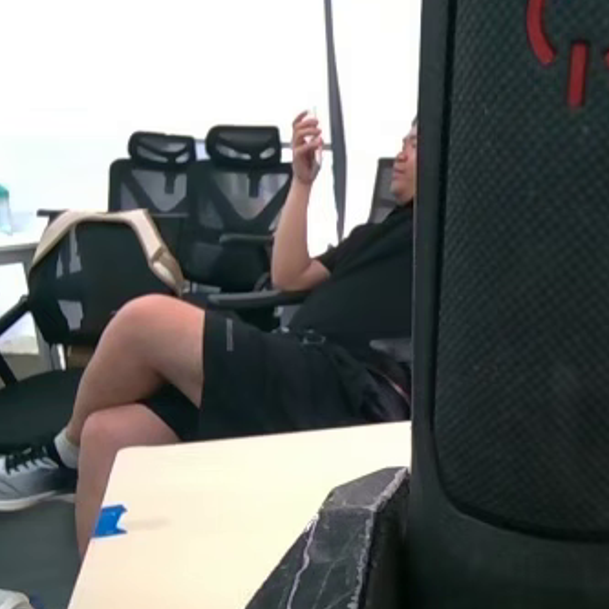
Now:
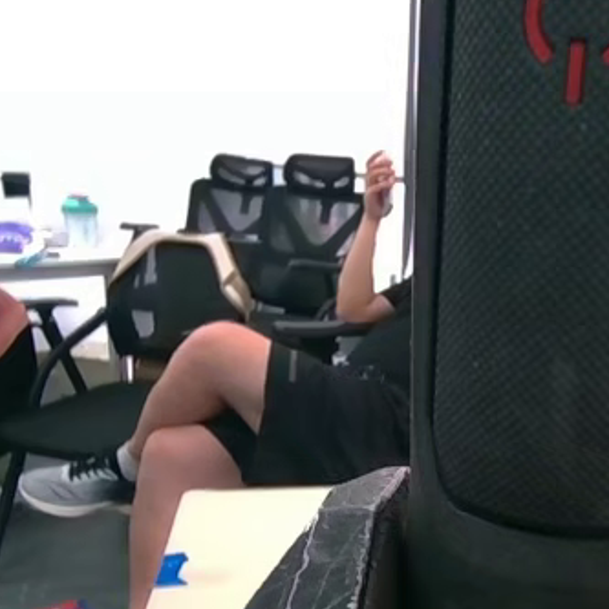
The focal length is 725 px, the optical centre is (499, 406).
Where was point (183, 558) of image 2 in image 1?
[121, 510]
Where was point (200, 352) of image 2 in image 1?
[130, 327]
